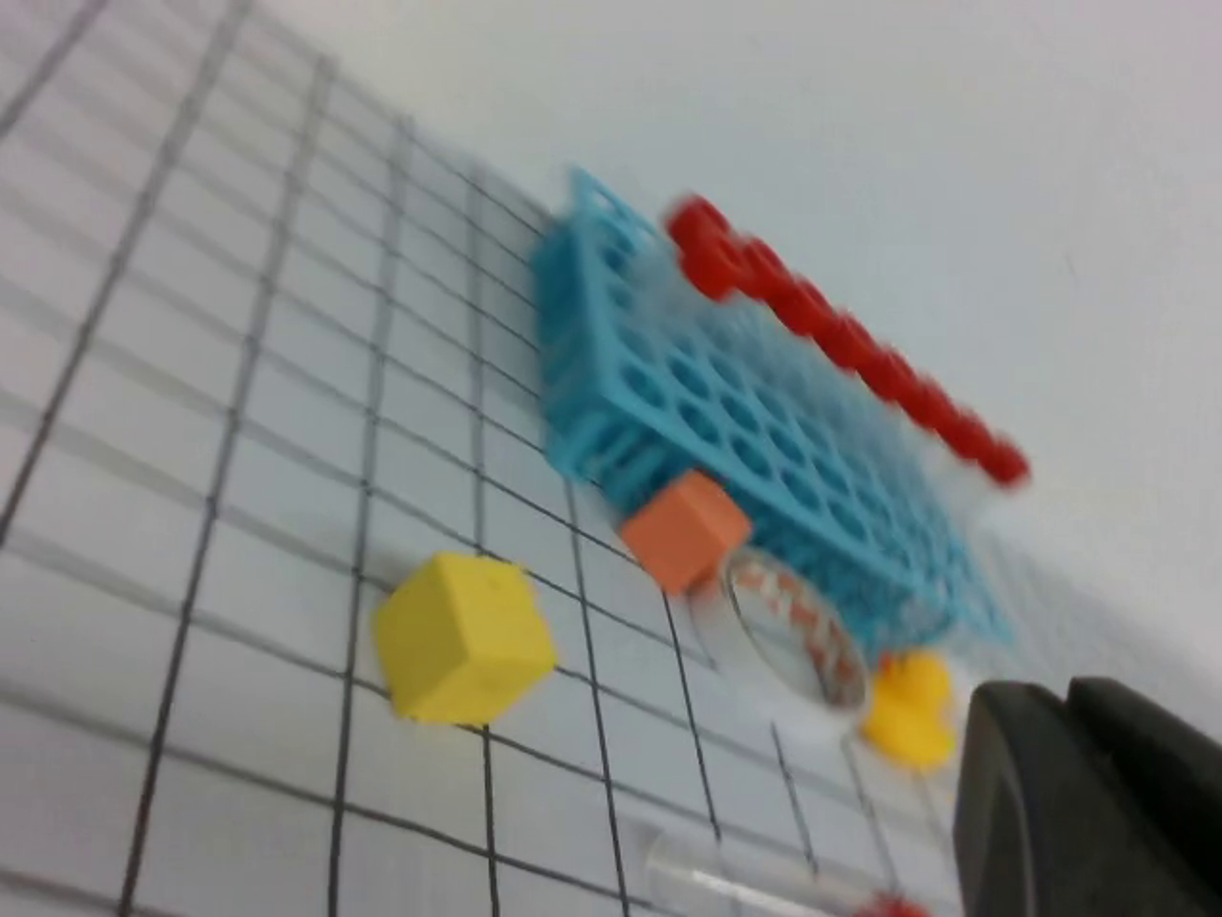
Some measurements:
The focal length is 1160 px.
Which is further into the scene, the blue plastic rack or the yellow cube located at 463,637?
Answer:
blue plastic rack
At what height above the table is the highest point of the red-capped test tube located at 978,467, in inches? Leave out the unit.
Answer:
3.9
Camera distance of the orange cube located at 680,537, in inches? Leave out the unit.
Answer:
18.6
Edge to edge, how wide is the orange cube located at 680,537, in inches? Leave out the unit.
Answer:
1.8
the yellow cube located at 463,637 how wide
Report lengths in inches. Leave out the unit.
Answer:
1.8
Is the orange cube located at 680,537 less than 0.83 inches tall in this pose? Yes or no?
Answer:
no
